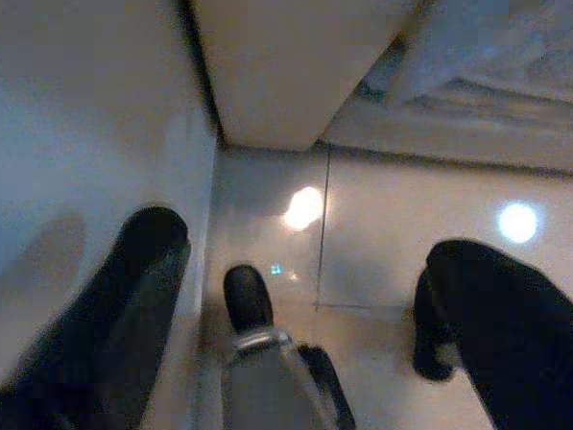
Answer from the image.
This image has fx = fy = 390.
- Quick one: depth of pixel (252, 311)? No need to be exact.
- About 607 millimeters
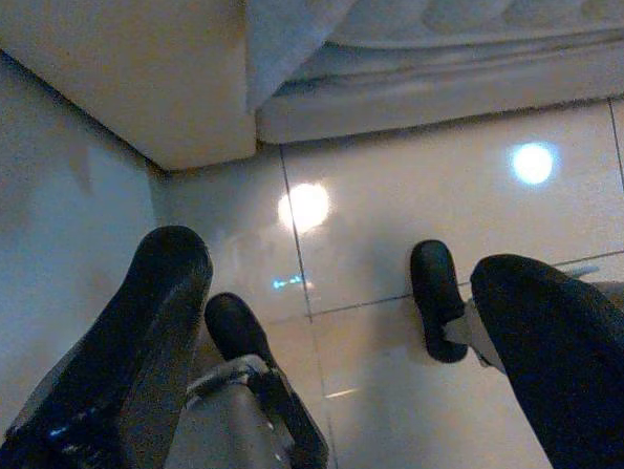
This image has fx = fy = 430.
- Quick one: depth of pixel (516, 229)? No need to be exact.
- About 694 millimeters
